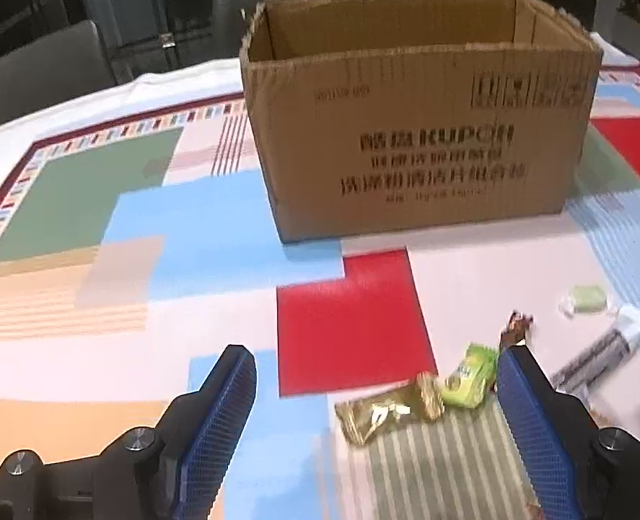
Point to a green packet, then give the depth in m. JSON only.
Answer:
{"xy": [467, 383], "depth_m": 0.228}

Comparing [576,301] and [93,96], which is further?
[93,96]

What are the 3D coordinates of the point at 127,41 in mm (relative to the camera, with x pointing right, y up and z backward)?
(-734, 782, -1383)

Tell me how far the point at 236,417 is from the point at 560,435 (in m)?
0.07

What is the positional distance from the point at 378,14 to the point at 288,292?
9.46 inches

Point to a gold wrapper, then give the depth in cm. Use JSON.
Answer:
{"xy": [387, 415], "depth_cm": 23.1}

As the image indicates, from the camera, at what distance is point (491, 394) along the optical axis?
0.768 ft

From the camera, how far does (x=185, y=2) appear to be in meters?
1.30

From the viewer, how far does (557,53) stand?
21.6cm

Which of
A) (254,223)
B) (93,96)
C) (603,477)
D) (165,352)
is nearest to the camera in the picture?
(603,477)

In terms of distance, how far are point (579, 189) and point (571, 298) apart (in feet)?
0.44

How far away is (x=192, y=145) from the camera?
474 mm

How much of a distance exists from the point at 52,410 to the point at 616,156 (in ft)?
1.79

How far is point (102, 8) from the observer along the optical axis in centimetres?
127.2

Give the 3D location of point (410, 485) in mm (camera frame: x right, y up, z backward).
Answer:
(44, -119, -208)

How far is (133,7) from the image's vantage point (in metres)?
1.29

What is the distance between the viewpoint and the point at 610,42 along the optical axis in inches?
77.38

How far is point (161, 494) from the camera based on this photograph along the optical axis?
2.76 inches

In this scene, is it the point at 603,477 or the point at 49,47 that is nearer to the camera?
the point at 603,477
